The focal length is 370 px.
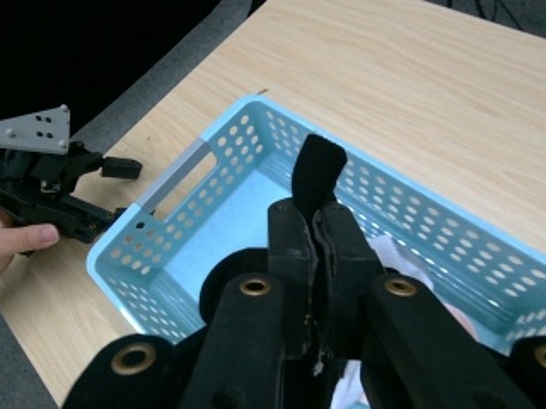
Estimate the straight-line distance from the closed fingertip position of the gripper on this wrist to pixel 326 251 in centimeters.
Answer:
2.8

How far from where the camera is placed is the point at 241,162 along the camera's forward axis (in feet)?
1.23

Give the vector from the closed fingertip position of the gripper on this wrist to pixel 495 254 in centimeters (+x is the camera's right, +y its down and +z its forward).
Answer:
(14.5, 2.8, 14.2)

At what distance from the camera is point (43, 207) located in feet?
1.03

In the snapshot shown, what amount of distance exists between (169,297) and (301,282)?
30.4 centimetres

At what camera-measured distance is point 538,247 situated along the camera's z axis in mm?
308

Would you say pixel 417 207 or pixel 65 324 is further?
pixel 65 324

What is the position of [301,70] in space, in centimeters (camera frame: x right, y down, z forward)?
(3.4, -16.3, 44.9)

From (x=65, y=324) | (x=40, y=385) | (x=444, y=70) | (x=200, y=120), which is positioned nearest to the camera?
(x=65, y=324)

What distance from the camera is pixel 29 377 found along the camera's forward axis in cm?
101.6

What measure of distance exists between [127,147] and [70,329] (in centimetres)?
21.7

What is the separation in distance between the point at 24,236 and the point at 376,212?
0.31 m

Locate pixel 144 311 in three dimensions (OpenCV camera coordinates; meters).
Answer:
(-0.104, 0.086, 0.298)

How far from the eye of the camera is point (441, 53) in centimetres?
41.6

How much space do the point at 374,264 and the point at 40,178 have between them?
329 mm

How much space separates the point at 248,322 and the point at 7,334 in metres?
1.33

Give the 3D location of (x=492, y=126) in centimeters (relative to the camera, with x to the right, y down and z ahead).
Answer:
(21.7, -7.7, 36.5)

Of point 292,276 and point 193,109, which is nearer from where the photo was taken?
point 292,276

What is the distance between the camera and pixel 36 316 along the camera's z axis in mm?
381

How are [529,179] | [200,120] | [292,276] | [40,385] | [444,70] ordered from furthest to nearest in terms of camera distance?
[40,385]
[200,120]
[444,70]
[529,179]
[292,276]

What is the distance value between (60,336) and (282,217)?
365 millimetres

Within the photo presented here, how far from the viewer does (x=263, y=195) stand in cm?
38.3

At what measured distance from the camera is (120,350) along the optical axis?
0.06 meters

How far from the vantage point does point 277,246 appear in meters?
0.08

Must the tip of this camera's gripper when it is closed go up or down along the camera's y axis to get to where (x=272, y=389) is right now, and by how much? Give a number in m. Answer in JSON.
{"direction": "down", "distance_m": 0.018}

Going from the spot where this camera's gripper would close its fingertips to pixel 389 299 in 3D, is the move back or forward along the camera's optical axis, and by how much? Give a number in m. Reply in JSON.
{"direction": "back", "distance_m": 0.044}

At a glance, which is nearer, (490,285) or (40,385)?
(490,285)
